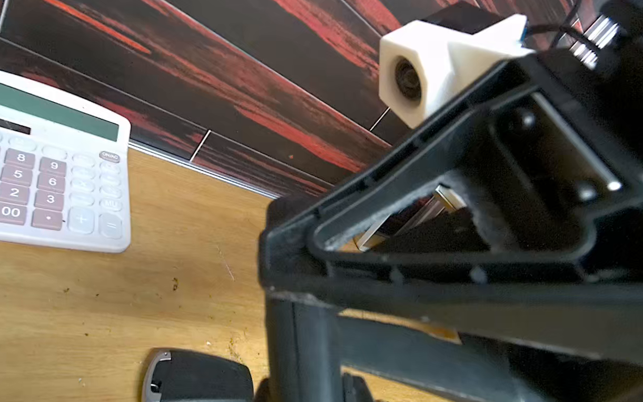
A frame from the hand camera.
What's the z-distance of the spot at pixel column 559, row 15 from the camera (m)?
Depth: 0.596 m.
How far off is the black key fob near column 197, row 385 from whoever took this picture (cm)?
23.2 cm.
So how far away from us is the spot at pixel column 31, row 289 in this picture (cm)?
Maybe 22.2 cm.
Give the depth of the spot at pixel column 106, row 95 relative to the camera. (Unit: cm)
The camera is 39.7 cm from the spot at pixel column 106, row 95.
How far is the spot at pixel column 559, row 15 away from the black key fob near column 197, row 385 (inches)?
28.3 in
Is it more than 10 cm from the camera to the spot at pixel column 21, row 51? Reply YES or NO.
YES
